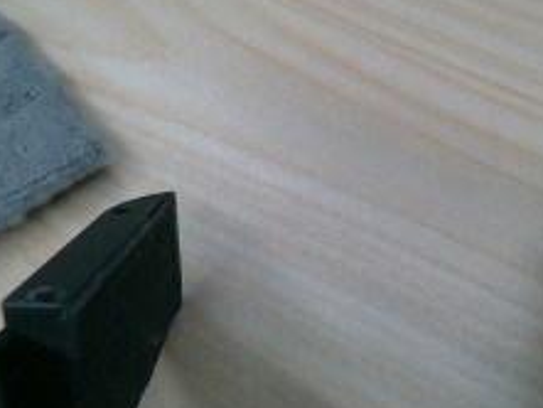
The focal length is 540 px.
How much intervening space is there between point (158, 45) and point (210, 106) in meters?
0.03

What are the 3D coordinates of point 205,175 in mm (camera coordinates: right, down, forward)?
(-14, -6, 119)

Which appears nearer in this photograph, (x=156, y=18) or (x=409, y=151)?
(x=409, y=151)

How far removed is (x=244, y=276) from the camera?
0.11m

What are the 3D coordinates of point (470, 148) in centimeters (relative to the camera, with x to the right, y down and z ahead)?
(4.5, -1.2, 11.5)

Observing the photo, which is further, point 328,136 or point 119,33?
point 119,33

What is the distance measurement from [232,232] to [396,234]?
3.4cm

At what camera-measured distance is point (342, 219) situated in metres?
0.11

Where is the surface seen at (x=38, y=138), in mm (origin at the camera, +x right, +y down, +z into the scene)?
(-50, -14, 122)

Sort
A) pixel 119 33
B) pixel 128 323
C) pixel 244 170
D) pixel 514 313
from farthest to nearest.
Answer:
pixel 119 33 > pixel 244 170 > pixel 514 313 > pixel 128 323

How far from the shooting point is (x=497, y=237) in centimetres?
10.5

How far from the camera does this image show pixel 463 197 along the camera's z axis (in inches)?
4.34

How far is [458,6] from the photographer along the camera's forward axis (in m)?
0.14

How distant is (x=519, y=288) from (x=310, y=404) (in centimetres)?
4.5

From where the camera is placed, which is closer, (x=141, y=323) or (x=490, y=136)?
(x=141, y=323)

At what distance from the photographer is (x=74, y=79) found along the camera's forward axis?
0.14 meters

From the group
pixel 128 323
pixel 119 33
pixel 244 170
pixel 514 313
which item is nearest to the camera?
pixel 128 323

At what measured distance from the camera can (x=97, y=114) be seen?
0.425ft

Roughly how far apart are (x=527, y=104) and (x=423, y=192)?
0.04 m

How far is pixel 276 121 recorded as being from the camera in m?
0.12

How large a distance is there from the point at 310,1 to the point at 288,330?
0.09 meters

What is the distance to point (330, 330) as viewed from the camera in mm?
101

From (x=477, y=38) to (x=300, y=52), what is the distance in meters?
0.04
